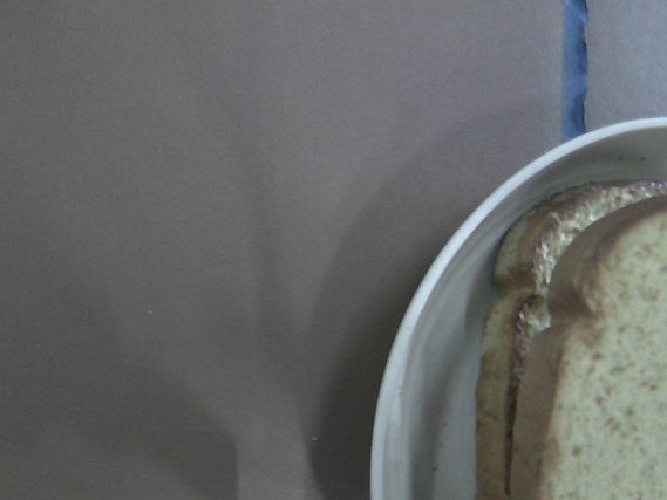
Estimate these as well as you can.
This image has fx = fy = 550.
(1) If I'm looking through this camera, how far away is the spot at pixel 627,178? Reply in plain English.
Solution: The spot at pixel 627,178 sits 176 mm from the camera.
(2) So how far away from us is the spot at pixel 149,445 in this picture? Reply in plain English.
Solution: The distance from the camera to the spot at pixel 149,445 is 157 mm.
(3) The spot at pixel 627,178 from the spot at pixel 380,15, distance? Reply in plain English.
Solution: The direct distance between the spot at pixel 627,178 and the spot at pixel 380,15 works out to 94 mm.
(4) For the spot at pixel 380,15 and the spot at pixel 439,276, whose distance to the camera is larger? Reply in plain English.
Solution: Of the spot at pixel 380,15 and the spot at pixel 439,276, the more remote from the camera is the spot at pixel 380,15.
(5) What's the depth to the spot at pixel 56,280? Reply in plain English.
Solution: Relative to the camera, the spot at pixel 56,280 sits at a depth of 149 mm.
